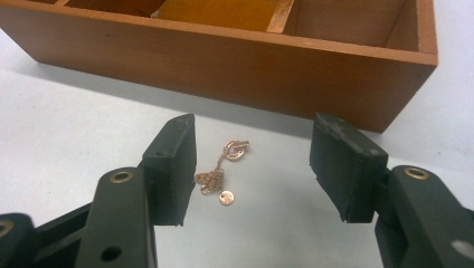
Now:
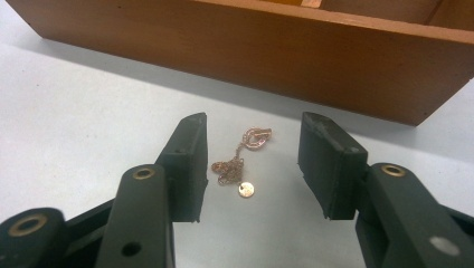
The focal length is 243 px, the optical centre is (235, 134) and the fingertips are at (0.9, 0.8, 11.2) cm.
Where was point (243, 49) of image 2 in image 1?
[219, 70]
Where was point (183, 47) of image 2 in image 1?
[167, 69]
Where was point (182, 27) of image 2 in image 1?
[164, 51]
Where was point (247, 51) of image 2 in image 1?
[223, 71]
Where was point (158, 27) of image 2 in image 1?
[143, 52]
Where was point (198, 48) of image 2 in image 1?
[180, 69]
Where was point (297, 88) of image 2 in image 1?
[272, 103]
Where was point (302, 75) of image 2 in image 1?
[274, 91]
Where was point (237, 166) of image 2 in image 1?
[217, 176]
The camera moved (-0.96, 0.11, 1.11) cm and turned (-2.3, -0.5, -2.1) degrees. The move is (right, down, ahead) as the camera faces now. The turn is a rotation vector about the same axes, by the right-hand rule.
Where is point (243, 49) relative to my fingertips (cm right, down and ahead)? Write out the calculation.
In image 1: (219, 70)
Lens distortion: small
Without the rotation = (219, 70) rotated by (2.3, 0.5, 2.1) degrees = (224, 59)
Shift in x = 224 - 243 = -19 px
Pixels from centre = 224 - 235 = -11 px
Depth = (focal length · move right - pixels from centre · move ahead) / shift = (243 · (-0.96) - (-11) · 1.11) / (-19) = (-233.28 - (-12.21)) / (-19) = -221.07 / (-19) = 11.6 cm
Right of the camera = (x - centre x) · depth / focal length = (243 - 235) · 11.6 / 243 = 0.4 cm
Down from the camera = (y - centre y) · depth / focal length = (49 - 134) · 11.6 / 243 = -4.1 cm
From the fingertips = (right, down, depth) - fingertips = (0.4, -4.1, 11.6) - (0.9, 0.8, 11.2) = (-0.5, -4.9, 0.4) cm
Would the fingertips close on that exact spot? no
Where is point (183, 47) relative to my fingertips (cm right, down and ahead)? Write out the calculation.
In image 1: (167, 69)
Lens distortion: small
Without the rotation = (167, 69) rotated by (2.3, 0.5, 2.1) degrees = (171, 56)
Shift in x = 171 - 183 = -12 px
Pixels from centre = 171 - 235 = -64 px
Depth = (focal length · move right - pixels from centre · move ahead) / shift = (243 · (-0.96) - (-64) · 1.11) / (-12) = (-233.28 - (-71.04)) / (-12) = -162.24 / (-12) = 13.5 cm
Right of the camera = (x - centre x) · depth / focal length = (183 - 235) · 13.5 / 243 = -2.9 cm
Down from the camera = (y - centre y) · depth / focal length = (47 - 134) · 13.5 / 243 = -4.8 cm
From the fingertips = (right, down, depth) - fingertips = (-2.9, -4.8, 13.5) - (0.9, 0.8, 11.2) = (-3.8, -5.6, 2.3) cm
Would the fingertips close on that exact spot? no
